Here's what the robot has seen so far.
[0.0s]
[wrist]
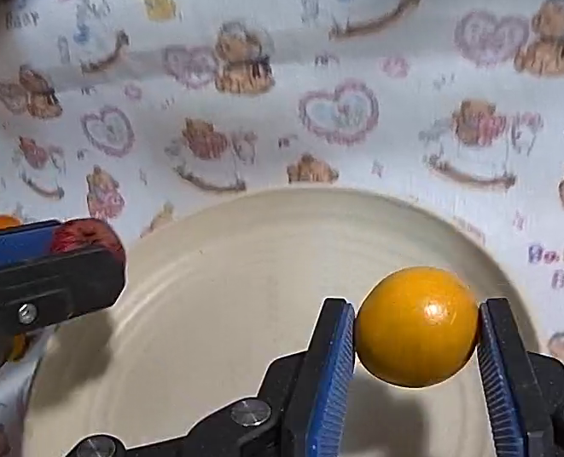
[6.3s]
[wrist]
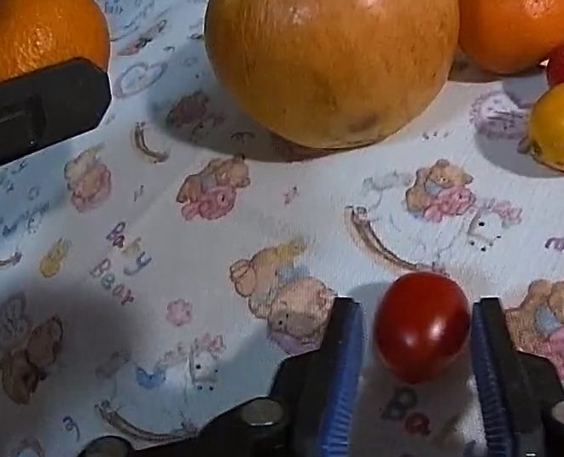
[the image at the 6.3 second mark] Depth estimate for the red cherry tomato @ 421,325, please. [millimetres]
Estimated at 115 millimetres.
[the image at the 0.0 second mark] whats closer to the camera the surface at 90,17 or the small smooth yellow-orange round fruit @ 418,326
The small smooth yellow-orange round fruit @ 418,326.
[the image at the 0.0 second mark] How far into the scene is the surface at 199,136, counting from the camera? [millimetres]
Depth: 255 millimetres.
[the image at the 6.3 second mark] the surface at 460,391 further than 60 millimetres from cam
Yep.
